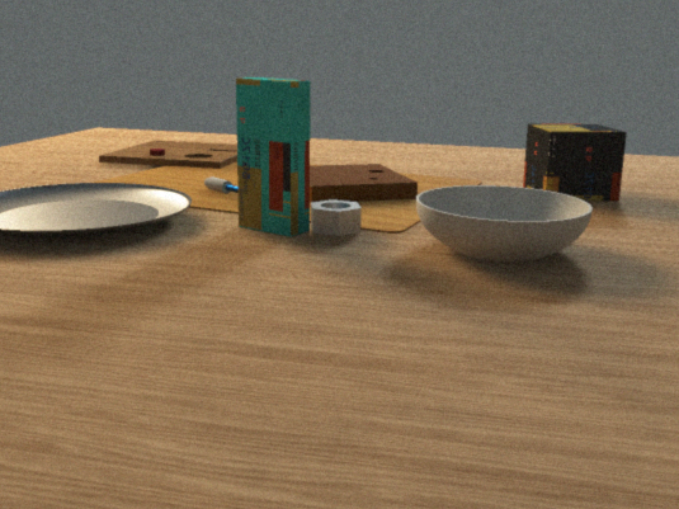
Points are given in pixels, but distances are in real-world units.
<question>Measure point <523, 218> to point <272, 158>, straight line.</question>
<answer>211 mm</answer>
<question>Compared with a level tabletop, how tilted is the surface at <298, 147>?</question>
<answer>90 degrees</answer>
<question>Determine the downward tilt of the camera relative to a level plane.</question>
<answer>16 degrees</answer>
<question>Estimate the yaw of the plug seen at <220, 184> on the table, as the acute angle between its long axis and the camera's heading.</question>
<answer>44 degrees</answer>
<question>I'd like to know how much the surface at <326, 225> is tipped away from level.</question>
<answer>90 degrees</answer>
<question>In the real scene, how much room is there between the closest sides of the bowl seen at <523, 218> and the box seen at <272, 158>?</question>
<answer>89 mm</answer>
